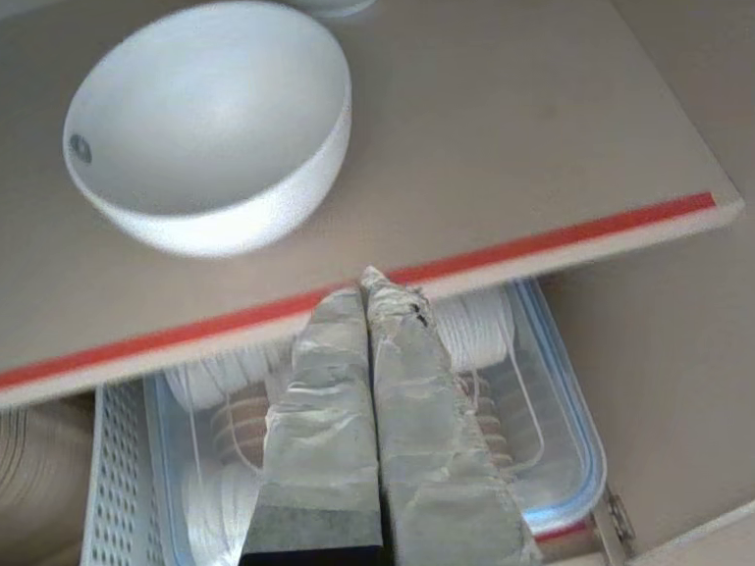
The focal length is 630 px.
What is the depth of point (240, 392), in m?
0.50
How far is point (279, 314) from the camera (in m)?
0.27
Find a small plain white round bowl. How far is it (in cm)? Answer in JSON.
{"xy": [208, 113], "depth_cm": 28.5}
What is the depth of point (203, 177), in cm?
28.2
